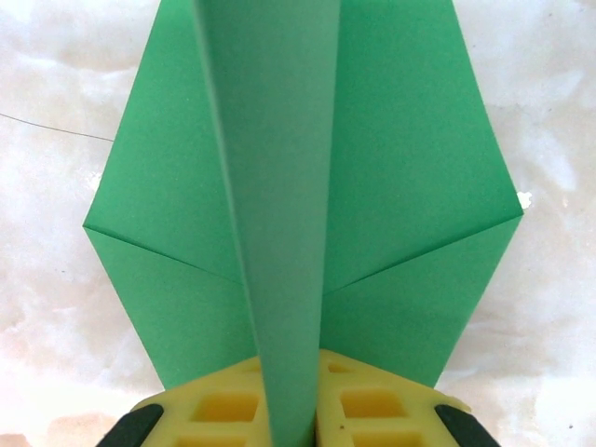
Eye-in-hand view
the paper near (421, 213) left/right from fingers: Right by 3 centimetres
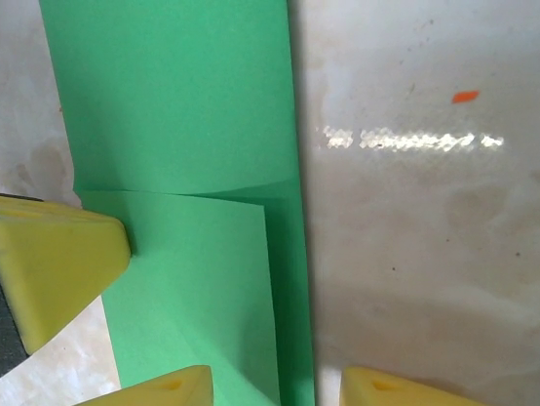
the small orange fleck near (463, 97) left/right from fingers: Right by 3 centimetres
